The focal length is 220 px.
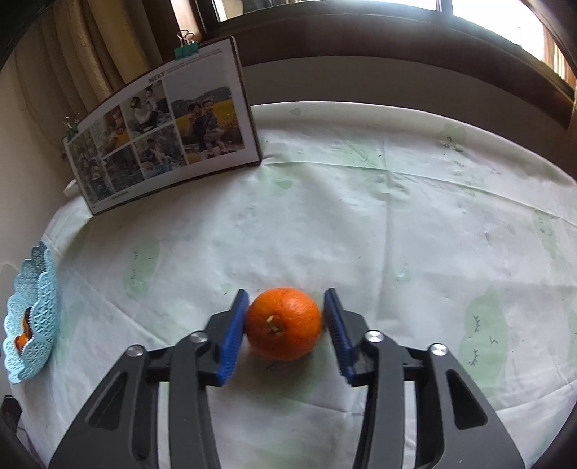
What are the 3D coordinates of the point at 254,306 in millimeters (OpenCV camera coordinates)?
(-15, 33, 102)

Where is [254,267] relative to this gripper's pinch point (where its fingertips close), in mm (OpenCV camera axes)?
(-23, -16, 19)

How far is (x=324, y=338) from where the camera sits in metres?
0.113

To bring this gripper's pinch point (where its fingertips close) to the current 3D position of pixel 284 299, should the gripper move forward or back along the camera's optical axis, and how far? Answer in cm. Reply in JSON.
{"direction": "back", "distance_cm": 3.0}

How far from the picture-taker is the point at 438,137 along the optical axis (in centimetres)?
19.5

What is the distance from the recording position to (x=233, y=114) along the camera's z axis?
191 millimetres

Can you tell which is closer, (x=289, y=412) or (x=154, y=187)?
(x=289, y=412)

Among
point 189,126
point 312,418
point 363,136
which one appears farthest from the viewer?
point 363,136

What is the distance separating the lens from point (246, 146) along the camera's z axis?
21.1cm

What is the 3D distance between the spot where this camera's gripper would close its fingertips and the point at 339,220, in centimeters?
6.8

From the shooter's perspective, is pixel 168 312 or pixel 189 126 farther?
pixel 189 126

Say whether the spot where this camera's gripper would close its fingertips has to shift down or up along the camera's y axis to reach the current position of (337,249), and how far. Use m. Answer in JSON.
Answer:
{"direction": "up", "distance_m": 0.029}

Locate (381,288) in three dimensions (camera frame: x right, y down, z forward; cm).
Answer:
(5.7, 3.1, 12.3)

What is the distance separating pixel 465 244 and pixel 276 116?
254mm

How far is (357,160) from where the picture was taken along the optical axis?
0.636 feet

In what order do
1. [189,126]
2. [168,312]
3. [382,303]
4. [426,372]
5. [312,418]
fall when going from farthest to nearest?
[189,126] > [168,312] > [382,303] > [312,418] > [426,372]

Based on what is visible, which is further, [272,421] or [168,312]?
[168,312]

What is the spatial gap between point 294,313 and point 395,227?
9.8 centimetres

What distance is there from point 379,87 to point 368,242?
17.92 inches

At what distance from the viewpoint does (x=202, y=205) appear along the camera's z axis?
7.83 inches

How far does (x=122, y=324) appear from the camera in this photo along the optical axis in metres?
0.137

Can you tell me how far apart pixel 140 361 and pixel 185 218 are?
0.157m

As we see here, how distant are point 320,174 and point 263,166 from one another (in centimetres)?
6.1

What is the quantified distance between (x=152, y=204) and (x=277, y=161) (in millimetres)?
153

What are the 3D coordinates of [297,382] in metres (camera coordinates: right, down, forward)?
(0.006, 0.078, 0.101)

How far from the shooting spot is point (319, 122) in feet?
0.789

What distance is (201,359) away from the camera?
67mm
